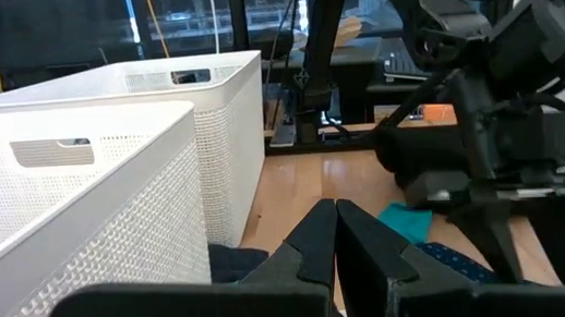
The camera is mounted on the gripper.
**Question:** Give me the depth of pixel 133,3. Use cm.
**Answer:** Around 300 cm

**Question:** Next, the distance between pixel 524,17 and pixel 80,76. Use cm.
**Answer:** Around 60 cm

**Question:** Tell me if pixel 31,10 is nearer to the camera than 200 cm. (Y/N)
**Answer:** N

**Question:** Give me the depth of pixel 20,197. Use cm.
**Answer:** Around 35 cm

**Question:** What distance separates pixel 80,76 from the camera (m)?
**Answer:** Around 0.57 m

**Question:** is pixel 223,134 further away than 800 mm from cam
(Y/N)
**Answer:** N

